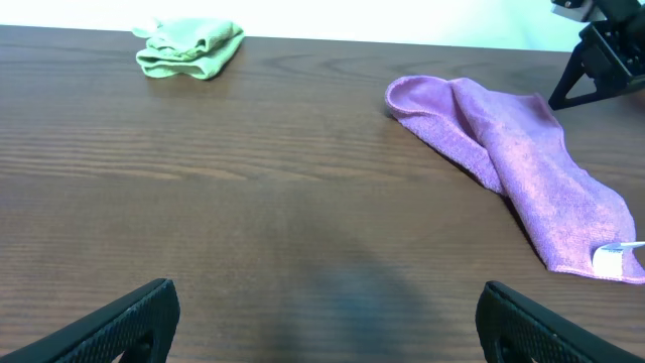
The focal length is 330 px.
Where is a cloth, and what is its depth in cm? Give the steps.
Pixel: (191, 44)
Edges: (144, 48), (236, 48)
Span in the image = 236 - 144 = 92 px
Real span ≈ 12.3 cm
Depth = focal length * real span / span in the image = 330 * 12.3 / 92 = 44.1 cm
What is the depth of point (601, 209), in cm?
28.6
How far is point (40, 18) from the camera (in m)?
0.546
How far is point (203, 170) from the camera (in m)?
0.323
